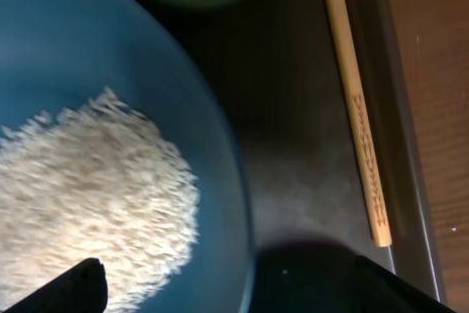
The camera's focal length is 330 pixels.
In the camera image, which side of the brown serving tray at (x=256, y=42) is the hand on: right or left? left
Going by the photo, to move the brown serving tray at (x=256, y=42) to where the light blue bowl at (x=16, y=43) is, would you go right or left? left
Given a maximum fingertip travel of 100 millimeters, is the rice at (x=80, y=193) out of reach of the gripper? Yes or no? no
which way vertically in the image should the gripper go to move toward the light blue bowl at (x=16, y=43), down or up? up
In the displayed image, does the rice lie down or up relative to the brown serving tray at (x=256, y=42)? down
